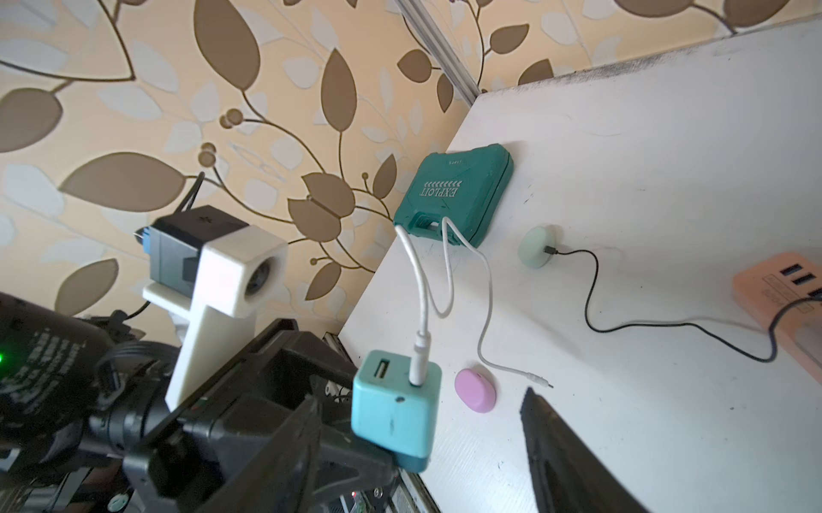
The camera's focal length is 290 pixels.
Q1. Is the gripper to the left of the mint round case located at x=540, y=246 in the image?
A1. Yes.

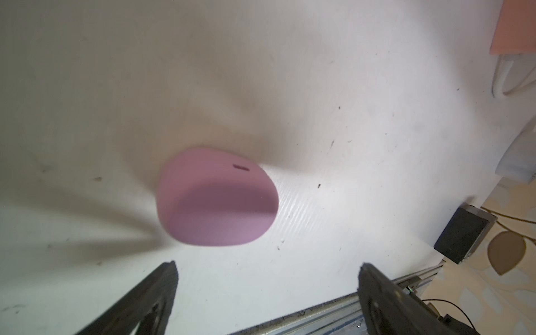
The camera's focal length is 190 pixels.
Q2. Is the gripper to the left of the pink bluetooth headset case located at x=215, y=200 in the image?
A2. No.

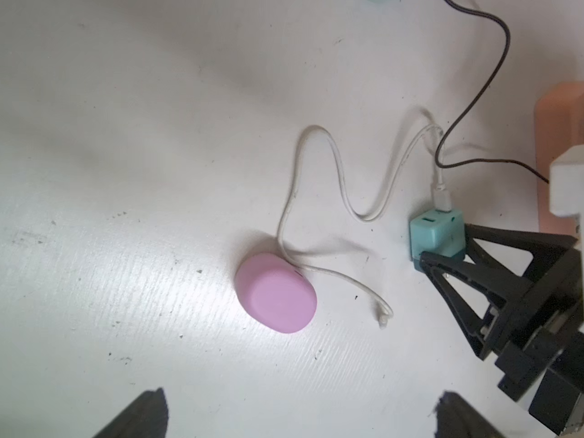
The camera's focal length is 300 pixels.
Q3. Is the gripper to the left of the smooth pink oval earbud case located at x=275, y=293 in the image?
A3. No.

